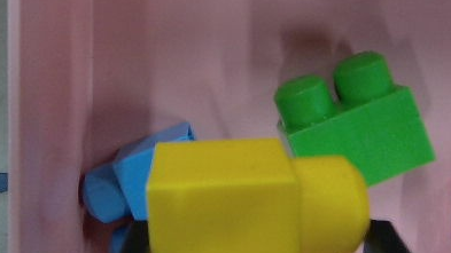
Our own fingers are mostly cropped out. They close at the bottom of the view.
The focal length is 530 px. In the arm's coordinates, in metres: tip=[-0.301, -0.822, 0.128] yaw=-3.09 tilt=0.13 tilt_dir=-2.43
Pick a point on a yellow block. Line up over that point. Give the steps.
Yellow block: at (224, 197)
Going straight down, the gripper lands at: (266, 241)
Offset right in the picture ≈ -0.014 m
Offset up in the picture ≈ 0.019 m
Picture right, in the arm's axes = (cos(yaw), sin(yaw)) = (cos(-3.09), sin(-3.09)) = (-0.999, -0.052)
Picture up, in the arm's axes = (-sin(yaw), cos(yaw)) = (0.052, -0.999)
Move = offset right × picture right + offset up × picture up = -0.014 × (-0.999, -0.052) + 0.019 × (0.052, -0.999) = (0.015, -0.018) m
New position = tip + move = (-0.301, -0.822) + (0.015, -0.018) = (-0.286, -0.840) m
Length of the move = √(0.015² + (-0.018)²) = 0.023 m
Lined up already (within 0.02 m)? 0.023 ≥ 0.02, so no
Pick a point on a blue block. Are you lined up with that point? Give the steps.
Blue block: at (103, 198)
Going straight down, the gripper lands at: (266, 241)
Offset right in the picture ≈ -0.062 m
Offset up in the picture ≈ -0.013 m (measured parallel to the ground, though from here the point appears above the landing spot)
Picture right, in the arm's axes = (cos(yaw), sin(yaw)) = (cos(-3.09), sin(-3.09)) = (-0.999, -0.052)
Picture up, in the arm's axes = (-sin(yaw), cos(yaw)) = (0.052, -0.999)
Move = offset right × picture right + offset up × picture up = -0.062 × (-0.999, -0.052) + (-0.013) × (0.052, -0.999) = (0.061, 0.016) m
New position = tip + move = (-0.301, -0.822) + (0.061, 0.016) = (-0.240, -0.806) m
Length of the move = √(0.061² + 0.016²) = 0.063 m
Lined up (within 0.02 m)? 0.063 ≥ 0.02, so no
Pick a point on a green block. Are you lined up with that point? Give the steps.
Green block: at (374, 126)
Going straight down, the gripper lands at: (266, 241)
Offset right in the picture ≈ 0.066 m
Offset up in the picture ≈ 0.018 m
Picture right, in the arm's axes = (cos(yaw), sin(yaw)) = (cos(-3.09), sin(-3.09)) = (-0.999, -0.052)
Picture up, in the arm's axes = (-sin(yaw), cos(yaw)) = (0.052, -0.999)
Move = offset right × picture right + offset up × picture up = 0.066 × (-0.999, -0.052) + 0.018 × (0.052, -0.999) = (-0.065, -0.021) m
New position = tip + move = (-0.301, -0.822) + (-0.065, -0.021) = (-0.366, -0.843) m
Length of the move = √((-0.065)² + (-0.021)²) = 0.068 m
Lined up (within 0.02 m)? 0.068 ≥ 0.02, so no
